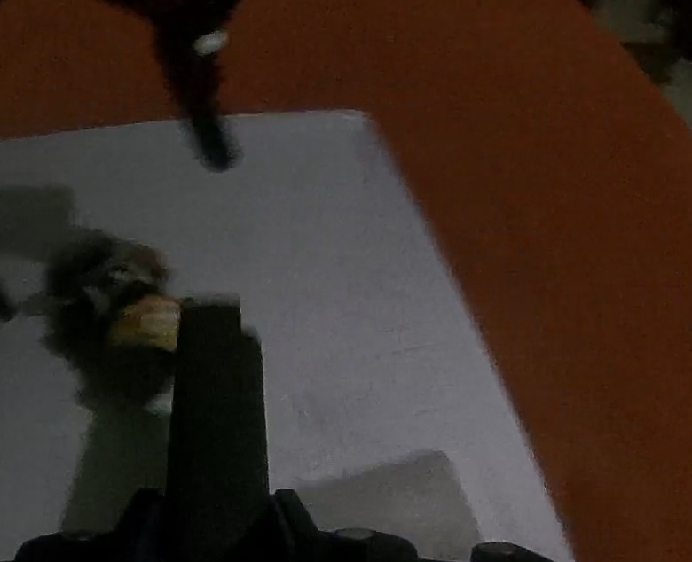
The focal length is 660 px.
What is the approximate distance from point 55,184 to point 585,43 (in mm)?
472

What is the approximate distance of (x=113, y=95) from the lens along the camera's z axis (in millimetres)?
336

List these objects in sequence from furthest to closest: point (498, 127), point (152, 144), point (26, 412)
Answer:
point (498, 127), point (152, 144), point (26, 412)

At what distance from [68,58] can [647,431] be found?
1.226 feet

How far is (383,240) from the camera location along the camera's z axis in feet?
0.985

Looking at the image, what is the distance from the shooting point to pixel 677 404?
323 millimetres

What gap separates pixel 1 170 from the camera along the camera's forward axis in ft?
0.871

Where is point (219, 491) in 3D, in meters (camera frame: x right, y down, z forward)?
(-0.026, 0.044, 0.132)

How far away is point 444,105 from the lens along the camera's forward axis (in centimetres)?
41.1

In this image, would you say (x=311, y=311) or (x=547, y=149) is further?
(x=547, y=149)

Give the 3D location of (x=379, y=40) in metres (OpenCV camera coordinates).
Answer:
(0.027, -0.167, 0.437)

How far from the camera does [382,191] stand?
0.319 meters

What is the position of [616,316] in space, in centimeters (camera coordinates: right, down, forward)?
(15.1, 1.6, 34.5)

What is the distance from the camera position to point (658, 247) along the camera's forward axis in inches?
15.60

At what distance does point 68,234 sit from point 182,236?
0.048m

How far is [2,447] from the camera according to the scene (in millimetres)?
201

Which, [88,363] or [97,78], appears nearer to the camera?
[88,363]

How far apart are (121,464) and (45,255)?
0.313 feet

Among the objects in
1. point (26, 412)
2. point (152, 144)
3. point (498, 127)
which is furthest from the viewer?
point (498, 127)

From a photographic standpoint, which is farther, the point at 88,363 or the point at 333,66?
the point at 333,66

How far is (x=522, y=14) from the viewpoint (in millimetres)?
533

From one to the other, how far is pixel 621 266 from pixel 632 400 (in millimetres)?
91

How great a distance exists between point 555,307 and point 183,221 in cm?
19.2
